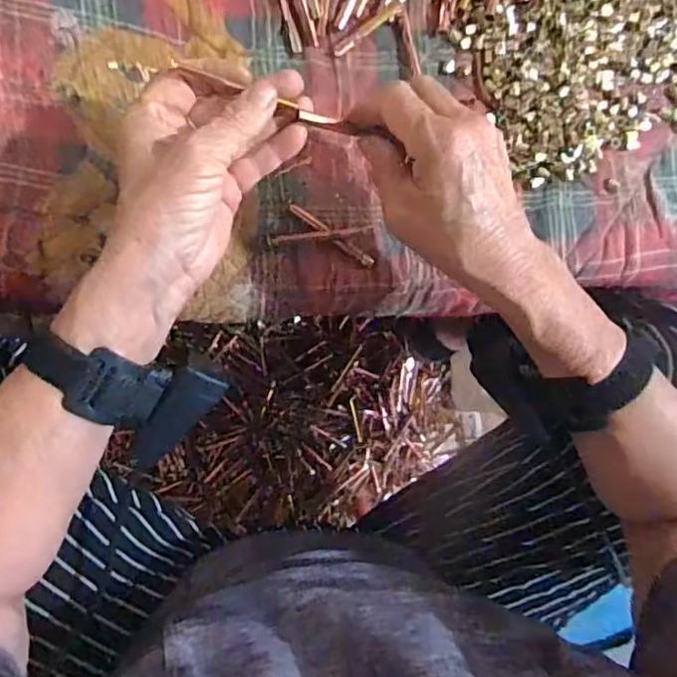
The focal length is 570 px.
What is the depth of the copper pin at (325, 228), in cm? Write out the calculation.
Edges: (289, 203), (374, 265)
Physical span ≈ 7.4 cm
Apparent span = √((374 - 289)² + (265 - 203)²) = 105 px
Distance = focal length × physical span / apparent span = 570 × 7.4 / 105 = 40.2 cm
